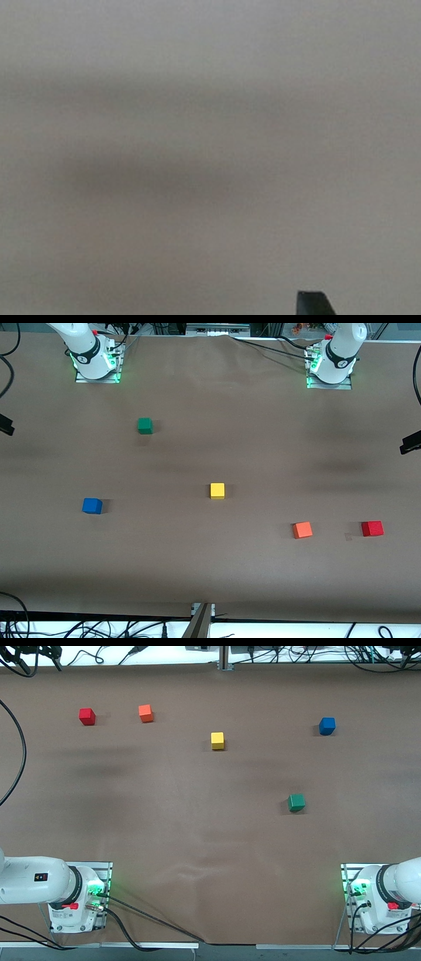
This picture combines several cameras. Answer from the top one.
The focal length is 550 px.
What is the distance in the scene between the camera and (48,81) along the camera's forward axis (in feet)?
1.76

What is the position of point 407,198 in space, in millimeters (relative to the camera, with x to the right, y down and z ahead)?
(211, 42, 612)

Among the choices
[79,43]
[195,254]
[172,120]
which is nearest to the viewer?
[79,43]

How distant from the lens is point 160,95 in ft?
1.81

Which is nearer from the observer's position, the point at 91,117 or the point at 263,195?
the point at 91,117

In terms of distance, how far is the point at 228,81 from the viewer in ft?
1.81

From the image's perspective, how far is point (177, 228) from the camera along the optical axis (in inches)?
23.60

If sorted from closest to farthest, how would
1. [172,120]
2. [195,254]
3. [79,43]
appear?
1. [79,43]
2. [172,120]
3. [195,254]

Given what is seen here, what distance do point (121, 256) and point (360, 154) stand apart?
0.910ft

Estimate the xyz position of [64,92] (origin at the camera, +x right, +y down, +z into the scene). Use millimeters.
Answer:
(-148, -66, 541)

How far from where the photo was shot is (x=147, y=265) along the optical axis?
0.61 m

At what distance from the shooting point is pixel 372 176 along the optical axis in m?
0.60

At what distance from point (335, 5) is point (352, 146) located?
14.9cm

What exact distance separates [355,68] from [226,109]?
0.14 meters

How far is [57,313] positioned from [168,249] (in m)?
0.15

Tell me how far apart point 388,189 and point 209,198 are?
0.19 metres

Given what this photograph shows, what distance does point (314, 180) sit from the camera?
595 mm

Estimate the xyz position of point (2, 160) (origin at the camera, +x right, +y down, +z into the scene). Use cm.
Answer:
(-21.7, 0.3, 55.8)

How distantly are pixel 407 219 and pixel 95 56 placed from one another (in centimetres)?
37.8

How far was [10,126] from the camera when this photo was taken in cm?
54.7

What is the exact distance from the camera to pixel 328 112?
57.3cm

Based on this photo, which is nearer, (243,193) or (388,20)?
(388,20)

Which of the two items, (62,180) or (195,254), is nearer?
(62,180)
